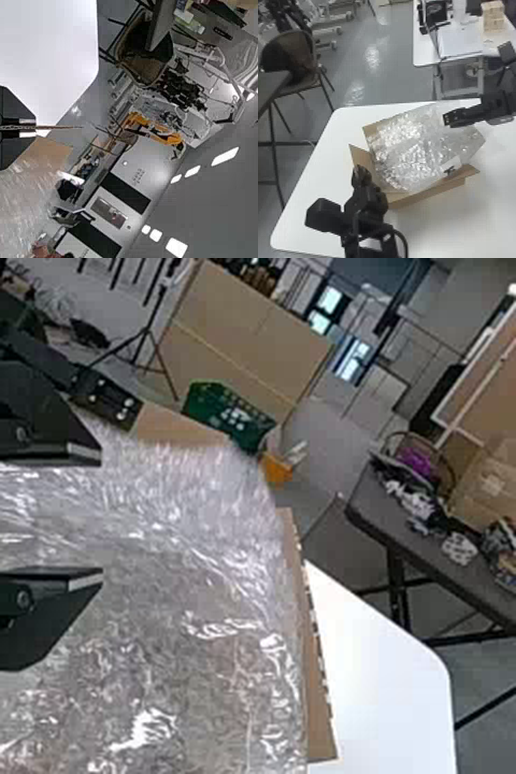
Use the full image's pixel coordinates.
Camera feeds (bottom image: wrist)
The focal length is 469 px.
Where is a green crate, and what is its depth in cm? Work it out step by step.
Location: (226, 413)
Endpoints: (190, 390), (262, 436)
Apparent span = sqrt((262 - 190)^2 + (436 - 390)^2) = 85 px
Physical span ≈ 59.4 cm
Distance from the camera = focal length * physical span / apparent span = 469 * 59.4 / 85 = 327.7 cm
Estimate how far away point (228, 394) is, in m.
3.351
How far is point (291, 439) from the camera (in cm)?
351.8
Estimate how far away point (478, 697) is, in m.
2.330
